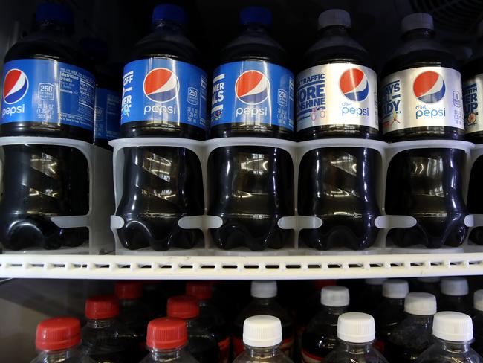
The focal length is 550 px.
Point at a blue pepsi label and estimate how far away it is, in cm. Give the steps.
Location: (164, 93)
Opposite edges: (122, 87), (206, 98)
Apparent size = sqrt((206 - 122)**2 + (98 - 87)**2) = 85 px
True size ~ 6.4 cm
Depth = focal length * true size / apparent size = 550 * 6.4 / 85 = 41.4 cm
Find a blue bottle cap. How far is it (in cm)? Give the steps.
Location: (169, 13)
Opposite edges: (152, 12), (186, 15)
Apparent size = sqrt((186 - 152)**2 + (15 - 12)**2) = 34 px
True size ~ 2.9 cm
Depth = focal length * true size / apparent size = 550 * 2.9 / 34 = 46.9 cm
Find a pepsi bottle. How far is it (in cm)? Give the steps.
Location: (163, 115)
Opposite edges: (158, 249), (167, 4)
Apparent size = sqrt((167 - 158)**2 + (249 - 4)**2) = 245 px
True size ~ 19.2 cm
Depth = focal length * true size / apparent size = 550 * 19.2 / 245 = 43.1 cm
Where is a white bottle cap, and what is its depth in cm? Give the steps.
Location: (356, 327)
Opposite edges: (337, 324), (375, 330)
Apparent size = sqrt((375 - 337)**2 + (330 - 324)**2) = 38 px
True size ~ 2.8 cm
Depth = focal length * true size / apparent size = 550 * 2.8 / 38 = 40.5 cm
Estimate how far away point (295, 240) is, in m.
0.442
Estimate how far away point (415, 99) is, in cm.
43.7
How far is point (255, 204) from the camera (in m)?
0.433
